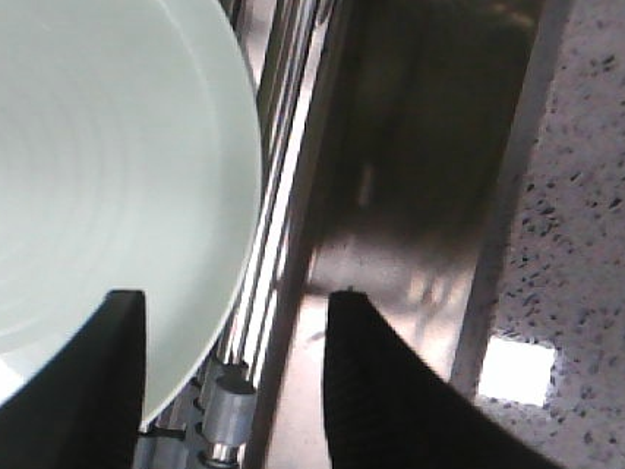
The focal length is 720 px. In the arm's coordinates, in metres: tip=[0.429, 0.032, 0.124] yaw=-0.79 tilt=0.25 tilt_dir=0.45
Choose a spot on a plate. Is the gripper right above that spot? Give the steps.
Plate: pixel (15, 123)
Going straight down, the gripper lands at: (210, 229)
Error right in the picture ≈ -0.057 m
Error up in the picture ≈ 0.027 m
Picture right, in the arm's axes = (cos(yaw), sin(yaw)) = (cos(-0.79), sin(-0.79)) = (0.704, -0.710)
Picture up, in the arm's axes = (-sin(yaw), cos(yaw)) = (0.710, 0.704)
Move = error right × picture right + error up × picture up = -0.057 × (0.704, -0.710) + 0.027 × (0.710, 0.704) = (-0.021, 0.059) m
Goal = tip + move = (0.429, 0.032) + (-0.021, 0.059) = (0.408, 0.091) m
Distance to move = √((-0.021)² + 0.059²) = 0.063 m
Lined up (within 0.02 m)? 0.063 ≥ 0.02, so no
